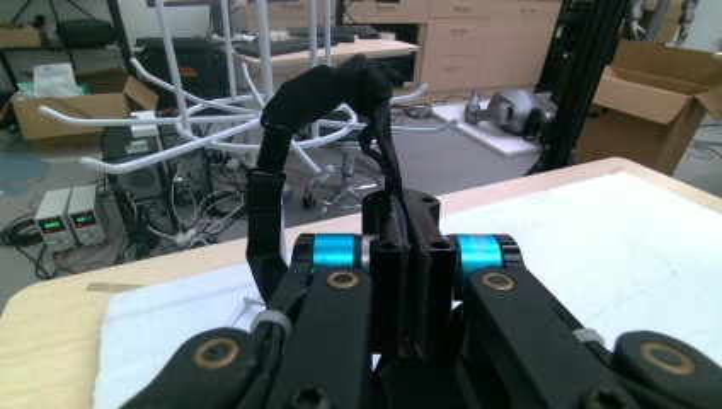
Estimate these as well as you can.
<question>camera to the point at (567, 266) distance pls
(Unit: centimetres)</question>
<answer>It's 42.7 centimetres away.</answer>
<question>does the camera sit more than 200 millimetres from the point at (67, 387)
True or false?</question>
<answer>True.</answer>
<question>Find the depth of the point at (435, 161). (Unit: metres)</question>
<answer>2.231 metres or so.</answer>
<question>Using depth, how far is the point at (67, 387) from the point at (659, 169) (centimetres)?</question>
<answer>Around 238.9 centimetres.</answer>
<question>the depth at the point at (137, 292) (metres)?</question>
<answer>Looks like 0.360 metres.</answer>
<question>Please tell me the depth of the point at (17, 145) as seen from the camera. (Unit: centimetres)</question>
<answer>I'd estimate 207.6 centimetres.</answer>
